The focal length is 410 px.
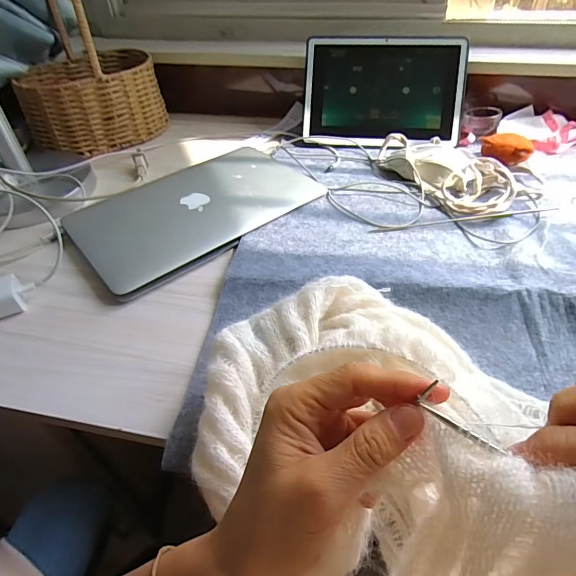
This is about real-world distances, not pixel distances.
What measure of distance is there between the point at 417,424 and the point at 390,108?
59.0 cm

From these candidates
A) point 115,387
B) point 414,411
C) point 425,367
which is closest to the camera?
point 414,411

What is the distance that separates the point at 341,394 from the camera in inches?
7.40

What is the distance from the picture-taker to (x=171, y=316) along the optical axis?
0.415 meters

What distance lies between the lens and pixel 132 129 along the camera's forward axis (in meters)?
0.704

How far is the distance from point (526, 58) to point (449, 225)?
36.0 centimetres

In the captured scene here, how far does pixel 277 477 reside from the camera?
17.7 cm

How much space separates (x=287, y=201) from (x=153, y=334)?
0.247 metres

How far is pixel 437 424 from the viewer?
0.557 feet

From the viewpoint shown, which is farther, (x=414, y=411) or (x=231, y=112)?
(x=231, y=112)

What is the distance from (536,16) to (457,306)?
0.606m

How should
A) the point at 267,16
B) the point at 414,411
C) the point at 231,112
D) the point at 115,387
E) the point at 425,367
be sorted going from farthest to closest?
the point at 231,112
the point at 267,16
the point at 115,387
the point at 425,367
the point at 414,411

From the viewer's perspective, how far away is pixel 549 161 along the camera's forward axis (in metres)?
0.607

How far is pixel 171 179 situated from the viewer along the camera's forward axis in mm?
581

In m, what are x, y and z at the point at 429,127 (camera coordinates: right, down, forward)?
(0.219, -0.248, 0.642)

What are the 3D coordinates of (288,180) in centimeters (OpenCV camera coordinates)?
(0.0, -14.9, 57.2)

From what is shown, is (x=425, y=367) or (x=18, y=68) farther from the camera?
(x=18, y=68)

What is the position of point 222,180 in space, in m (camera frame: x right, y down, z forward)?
(-0.090, -0.148, 0.574)

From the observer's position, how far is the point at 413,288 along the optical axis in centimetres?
40.5

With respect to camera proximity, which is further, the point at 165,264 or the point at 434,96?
the point at 434,96

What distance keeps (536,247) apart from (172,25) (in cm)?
73.2

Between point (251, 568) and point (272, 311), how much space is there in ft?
0.653

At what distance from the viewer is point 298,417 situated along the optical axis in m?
0.187
